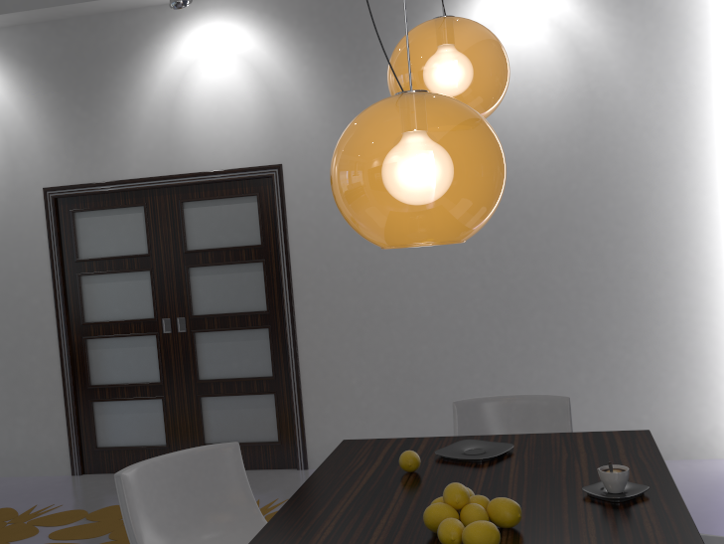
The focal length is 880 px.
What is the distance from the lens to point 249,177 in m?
5.90

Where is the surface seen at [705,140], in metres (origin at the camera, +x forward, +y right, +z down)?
(5.31, 2.07, -0.79)

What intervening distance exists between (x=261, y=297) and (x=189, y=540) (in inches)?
116

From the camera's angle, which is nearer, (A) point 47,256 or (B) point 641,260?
(B) point 641,260

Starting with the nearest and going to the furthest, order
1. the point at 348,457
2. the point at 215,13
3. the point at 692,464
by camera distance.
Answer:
the point at 348,457 → the point at 692,464 → the point at 215,13

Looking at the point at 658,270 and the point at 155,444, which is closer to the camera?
the point at 658,270

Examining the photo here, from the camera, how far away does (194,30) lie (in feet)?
19.5

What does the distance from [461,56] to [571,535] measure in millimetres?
1284

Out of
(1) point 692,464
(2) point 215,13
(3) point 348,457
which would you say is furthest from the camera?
(2) point 215,13

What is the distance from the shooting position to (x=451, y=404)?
5.72 meters

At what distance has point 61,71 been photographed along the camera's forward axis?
6.15 m

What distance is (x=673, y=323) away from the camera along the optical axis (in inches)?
213

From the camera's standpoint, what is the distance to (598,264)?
548 centimetres

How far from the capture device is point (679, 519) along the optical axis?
2.20m

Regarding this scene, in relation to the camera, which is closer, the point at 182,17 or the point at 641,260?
the point at 641,260

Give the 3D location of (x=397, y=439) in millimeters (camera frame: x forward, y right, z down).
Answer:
(3297, 134, 626)

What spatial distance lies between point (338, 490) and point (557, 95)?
3.53 meters

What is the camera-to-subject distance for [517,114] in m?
5.53

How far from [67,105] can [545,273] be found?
3472mm

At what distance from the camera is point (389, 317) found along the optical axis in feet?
18.9

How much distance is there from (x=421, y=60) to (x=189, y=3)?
3305 mm

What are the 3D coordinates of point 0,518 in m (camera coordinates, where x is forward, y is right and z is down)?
(5.39, -2.21, 1.51)

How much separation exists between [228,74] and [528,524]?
4.35 m
